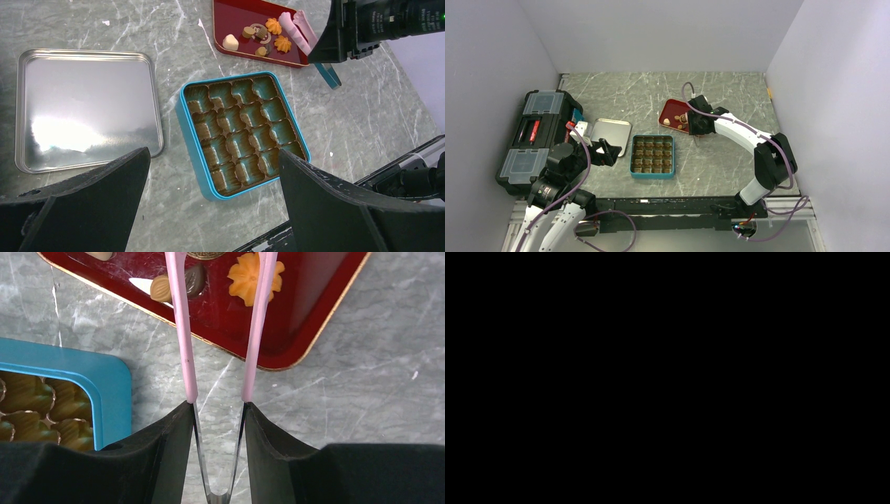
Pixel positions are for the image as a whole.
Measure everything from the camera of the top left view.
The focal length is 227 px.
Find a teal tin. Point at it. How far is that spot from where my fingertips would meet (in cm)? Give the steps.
Where the fingertips would meet: at (212, 154), depth ≈ 14.9 cm
Teal tin: at (189, 126), depth ≈ 33.5 cm
Ahead = object depth − fingertip depth = 33.5 − 14.9 = 18.6 cm
Right of the fingertips ≈ -4.1 cm
Down from the fingertips ≈ -1.9 cm
Distance = √(ahead² + right² + down²) = √(18.6² + (-4.1)² + (-1.9)²) = 19.1 cm
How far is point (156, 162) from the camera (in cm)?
35.1
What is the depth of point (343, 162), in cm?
47.9
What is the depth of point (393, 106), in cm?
60.4
